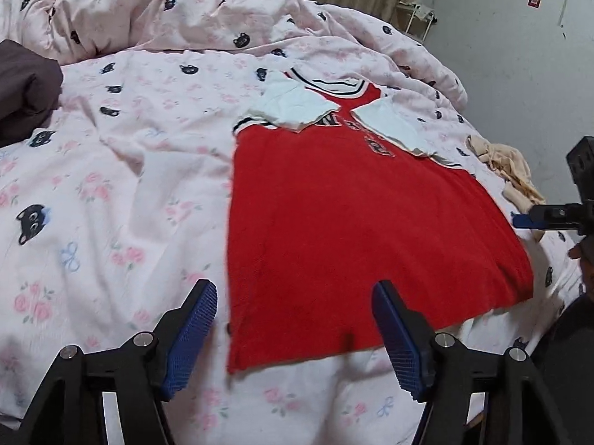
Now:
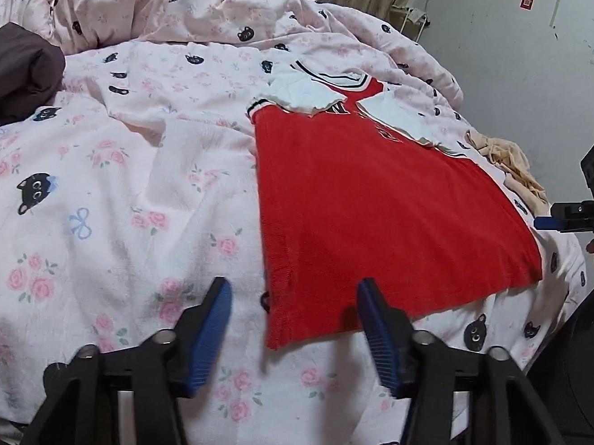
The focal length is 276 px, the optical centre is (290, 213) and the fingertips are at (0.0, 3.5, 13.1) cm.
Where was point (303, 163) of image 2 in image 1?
[281, 188]
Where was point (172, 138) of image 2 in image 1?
[150, 172]
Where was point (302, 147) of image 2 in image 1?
[283, 169]
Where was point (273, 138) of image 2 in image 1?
[253, 162]
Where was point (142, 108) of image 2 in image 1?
[131, 131]
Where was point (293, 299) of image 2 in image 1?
[255, 328]
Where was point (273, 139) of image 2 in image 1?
[252, 163]
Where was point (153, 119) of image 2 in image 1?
[137, 149]
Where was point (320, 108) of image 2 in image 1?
[308, 122]
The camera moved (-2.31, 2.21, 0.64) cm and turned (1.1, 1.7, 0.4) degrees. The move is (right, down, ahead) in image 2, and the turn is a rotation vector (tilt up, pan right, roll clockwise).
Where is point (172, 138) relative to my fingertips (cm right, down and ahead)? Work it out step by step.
Same point in image 1: (150, 172)
Lens distortion: large, but it mostly cancels out here
With the camera's turn undone = (150, 172) rotated by (-1.1, -1.7, -0.4) degrees = (140, 178)
Disparity in y = 178 - 138 = 40 px
Pixels from centre = 178 - 213 = -35 px
Depth = (focal length · move down - pixels from centre · move ahead) / disparity = (276 · 2.21 - (-35) · 0.64) / 40 = (609.96 - (-22.4)) / 40 = 632.36 / 40 = 15.8 cm
Right of the camera ≈ -7.4 cm
Down from the camera ≈ -4.7 cm
From the fingertips = (right, down, depth) - fingertips = (-7.4, -4.7, 15.8) - (0.0, 3.5, 13.1) = (-7.4, -8.2, 2.7) cm
Between the fingers? no
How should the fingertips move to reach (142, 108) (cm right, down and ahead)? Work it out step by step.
Same point in image 1: (131, 131)
Lens distortion: too large to triangulate
Estimated depth ≈ 20.6 cm
Right of the camera ≈ -13.1 cm
Down from the camera ≈ -9.3 cm
From the fingertips = (right, down, depth) - fingertips = (-13.1, -9.3, 20.6) - (0.0, 3.5, 13.1) = (-13.1, -12.8, 7.5) cm
Between the fingers? no
